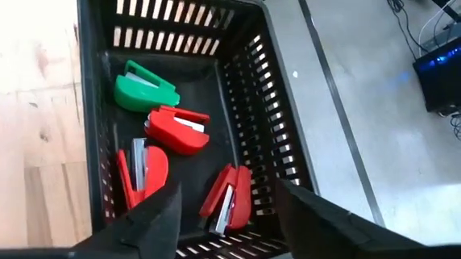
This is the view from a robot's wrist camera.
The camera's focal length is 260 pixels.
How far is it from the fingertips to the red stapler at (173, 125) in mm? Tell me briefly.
My estimate: 64 millimetres.

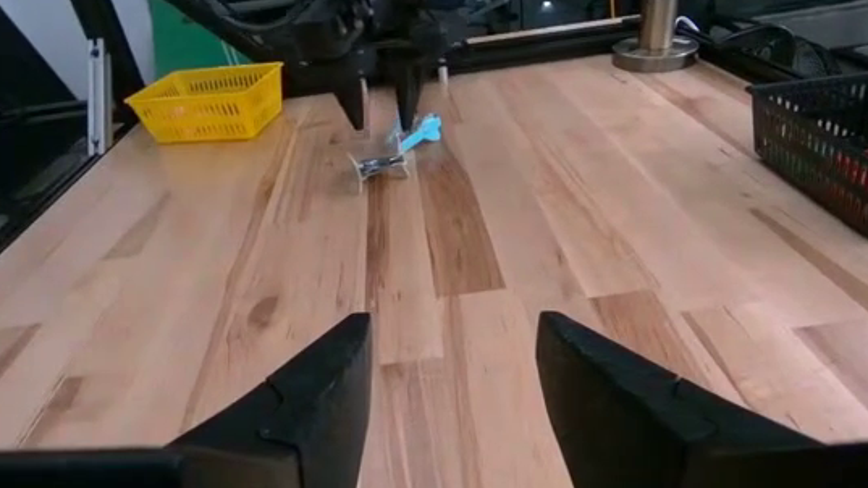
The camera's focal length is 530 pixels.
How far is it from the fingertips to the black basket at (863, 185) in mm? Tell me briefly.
My estimate: 329 millimetres.

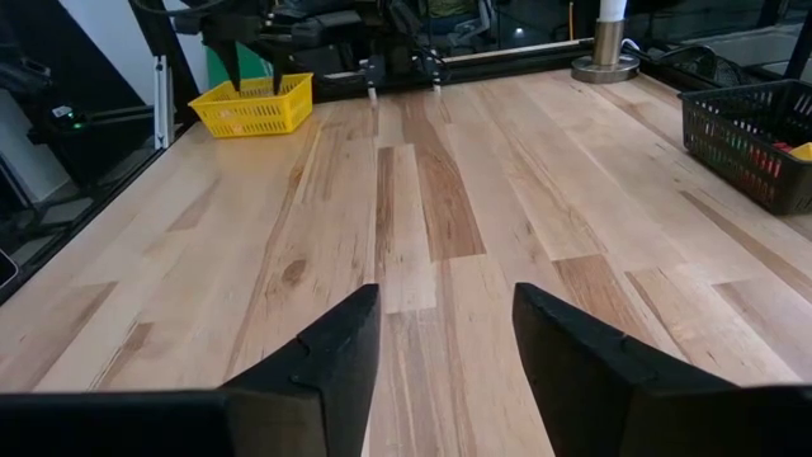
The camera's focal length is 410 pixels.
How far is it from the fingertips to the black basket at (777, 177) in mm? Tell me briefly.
My estimate: 325 millimetres.

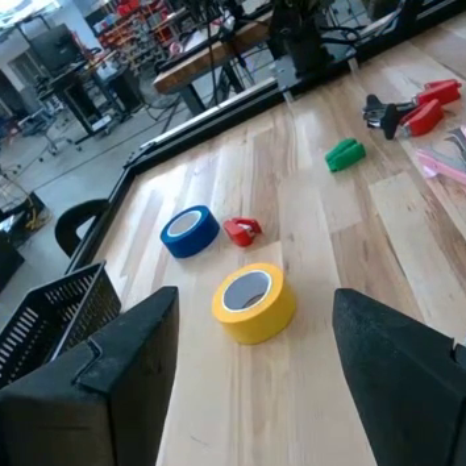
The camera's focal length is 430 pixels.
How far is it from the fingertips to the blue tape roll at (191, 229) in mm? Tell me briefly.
My estimate: 342 millimetres.

